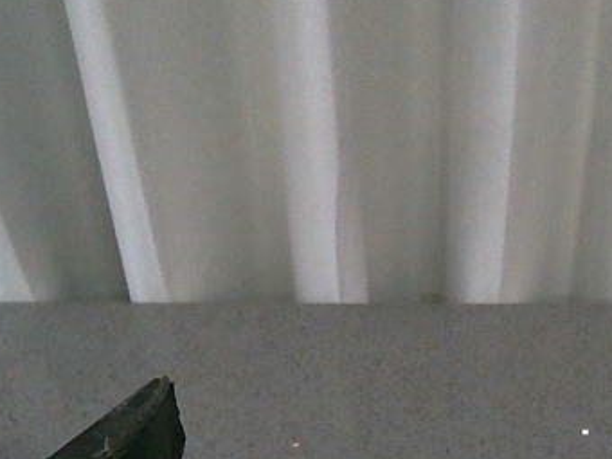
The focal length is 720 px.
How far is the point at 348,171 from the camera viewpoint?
1.937 ft

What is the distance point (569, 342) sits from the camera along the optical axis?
566 millimetres

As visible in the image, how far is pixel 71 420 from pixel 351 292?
0.25m

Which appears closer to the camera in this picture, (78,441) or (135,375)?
(78,441)

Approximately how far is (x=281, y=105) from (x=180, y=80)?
81 millimetres

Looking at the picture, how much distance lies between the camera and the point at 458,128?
0.57 metres

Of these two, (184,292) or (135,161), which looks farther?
(184,292)

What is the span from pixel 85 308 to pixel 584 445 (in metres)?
0.45

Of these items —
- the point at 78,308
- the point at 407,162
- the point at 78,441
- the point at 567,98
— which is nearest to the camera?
the point at 78,441

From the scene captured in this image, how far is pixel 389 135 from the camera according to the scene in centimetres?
59.5

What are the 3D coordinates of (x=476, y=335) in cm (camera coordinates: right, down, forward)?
(14.3, 8.9, 58.8)

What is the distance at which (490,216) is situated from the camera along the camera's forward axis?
1.932 feet

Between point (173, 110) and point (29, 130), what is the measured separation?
13.8cm

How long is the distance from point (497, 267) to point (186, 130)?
0.943 ft

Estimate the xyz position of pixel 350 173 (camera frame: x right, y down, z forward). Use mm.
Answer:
(37, -46, 592)

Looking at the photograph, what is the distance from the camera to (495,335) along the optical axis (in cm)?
58.6

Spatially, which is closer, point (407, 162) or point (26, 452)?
point (26, 452)

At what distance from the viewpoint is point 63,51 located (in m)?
0.64

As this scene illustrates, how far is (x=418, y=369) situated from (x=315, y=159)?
188mm

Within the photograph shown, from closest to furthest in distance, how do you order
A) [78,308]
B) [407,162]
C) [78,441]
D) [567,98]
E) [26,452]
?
[78,441] < [26,452] < [567,98] < [407,162] < [78,308]

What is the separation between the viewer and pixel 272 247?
0.69 metres

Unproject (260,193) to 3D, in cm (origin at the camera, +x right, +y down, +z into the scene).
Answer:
(-4.0, -3.3, 66.6)

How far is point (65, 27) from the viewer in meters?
0.63
